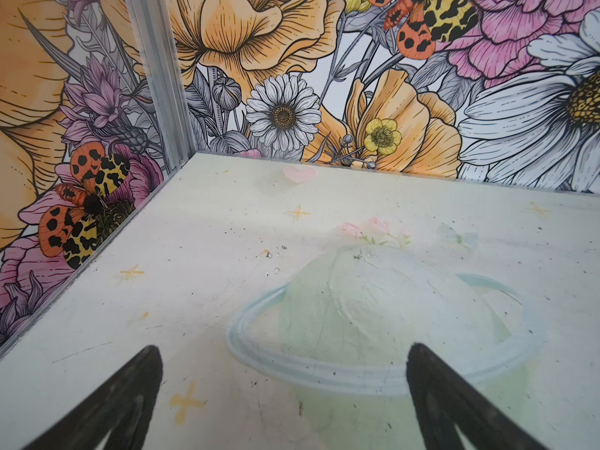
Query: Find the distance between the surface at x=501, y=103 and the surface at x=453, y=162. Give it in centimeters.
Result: 9.5 centimeters
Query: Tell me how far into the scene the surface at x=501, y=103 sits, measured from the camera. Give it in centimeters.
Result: 37.4 centimeters
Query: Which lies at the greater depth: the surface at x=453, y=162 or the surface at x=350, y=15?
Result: the surface at x=453, y=162
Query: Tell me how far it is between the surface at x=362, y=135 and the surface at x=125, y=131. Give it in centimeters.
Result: 36.5 centimeters
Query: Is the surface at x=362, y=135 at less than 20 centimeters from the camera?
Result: no
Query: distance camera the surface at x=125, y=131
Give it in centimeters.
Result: 34.5 centimeters
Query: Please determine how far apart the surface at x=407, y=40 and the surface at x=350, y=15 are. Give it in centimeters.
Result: 8.4 centimeters
